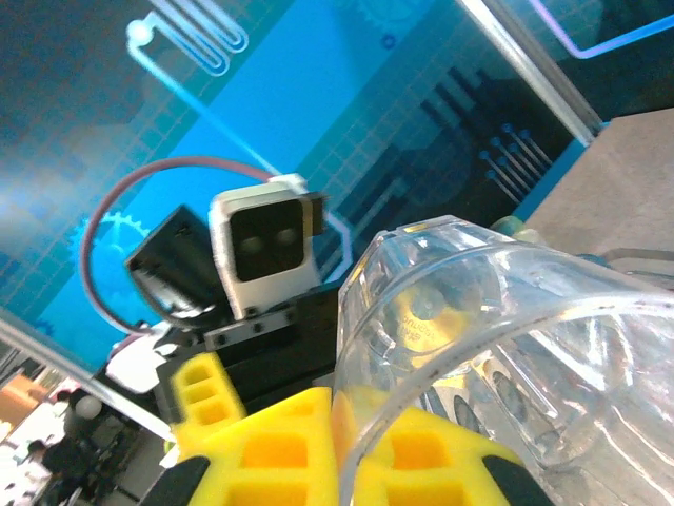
The distance from the camera to the spot at <409, 212> is 84.9 centimeters.
From the lens, the spot at <533, 343> is about 12.0 centimeters away.
Judging by eye, the spot at <381, 383> is 6.8 centimeters from the camera.
Of the spot at <12, 381> and the spot at <415, 286>, the shallower in depth is the spot at <415, 286>.
Of the spot at <217, 73> and the spot at <645, 469>, the lower depth value goes to the spot at <645, 469>.
The straight-line distance between the spot at <381, 383> and the spot at <12, 381> is 618.8 centimeters.
